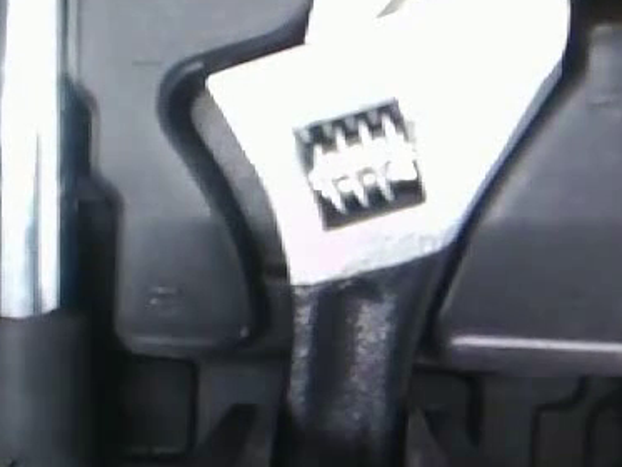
Distance (the wrench at pixel (371,162), the surface at (516,57)): 24 mm.
3D distance between the surface at (84,62) and the surface at (15,346): 42 mm.
the wrench at pixel (371,162) z distance from camera: 110 mm.
farther from camera (the surface at (516,57) vs the surface at (604,454)): The surface at (604,454).
the surface at (269,396) z-depth: 134 mm.
the surface at (15,346) camera depth: 121 mm.
